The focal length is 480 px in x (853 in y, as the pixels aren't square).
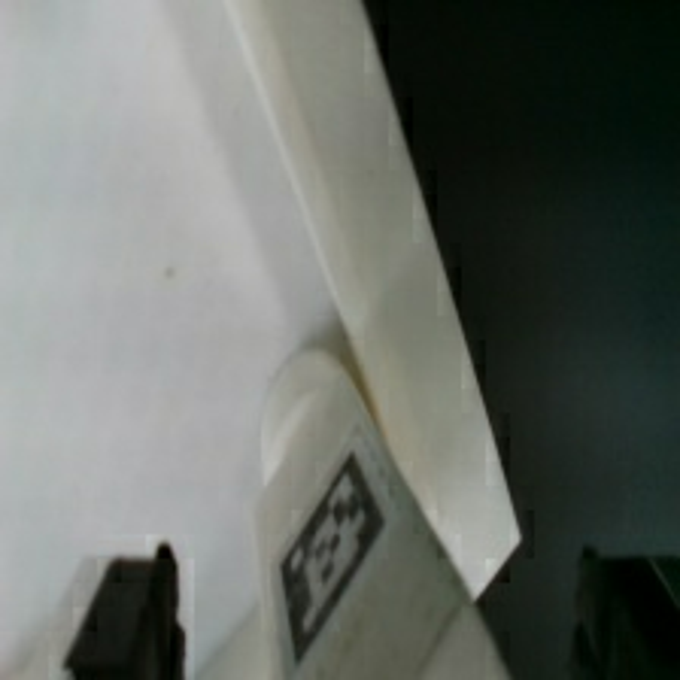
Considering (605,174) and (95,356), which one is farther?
(605,174)

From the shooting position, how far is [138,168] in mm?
133

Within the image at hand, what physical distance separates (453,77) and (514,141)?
0.025 m

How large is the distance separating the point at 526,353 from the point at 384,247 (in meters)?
0.073

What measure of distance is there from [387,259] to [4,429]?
0.109 m

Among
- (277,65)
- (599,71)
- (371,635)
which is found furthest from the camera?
(599,71)

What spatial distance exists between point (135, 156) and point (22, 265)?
0.034 m

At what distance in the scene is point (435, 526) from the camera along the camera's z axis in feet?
0.457

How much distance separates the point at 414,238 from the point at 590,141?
8.0 centimetres

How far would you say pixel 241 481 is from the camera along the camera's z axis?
15.0 cm

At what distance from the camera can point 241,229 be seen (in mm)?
140

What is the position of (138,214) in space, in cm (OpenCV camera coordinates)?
(-5.8, -1.9, 13.4)

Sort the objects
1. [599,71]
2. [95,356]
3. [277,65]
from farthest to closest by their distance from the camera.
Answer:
1. [599,71]
2. [95,356]
3. [277,65]

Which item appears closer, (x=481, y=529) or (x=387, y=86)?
(x=387, y=86)

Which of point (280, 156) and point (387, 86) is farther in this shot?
point (280, 156)

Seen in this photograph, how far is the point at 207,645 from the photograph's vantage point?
0.154 metres

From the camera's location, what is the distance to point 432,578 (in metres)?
0.068

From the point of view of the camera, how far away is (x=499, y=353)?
0.550 feet

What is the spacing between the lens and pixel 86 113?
12.8 centimetres

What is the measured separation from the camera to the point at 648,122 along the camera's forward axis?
0.552ft

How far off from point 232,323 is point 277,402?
19mm

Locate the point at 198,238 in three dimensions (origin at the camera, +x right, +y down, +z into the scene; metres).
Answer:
(-0.042, -0.016, 0.138)

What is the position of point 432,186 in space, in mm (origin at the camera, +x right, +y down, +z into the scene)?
(28, -27, 154)
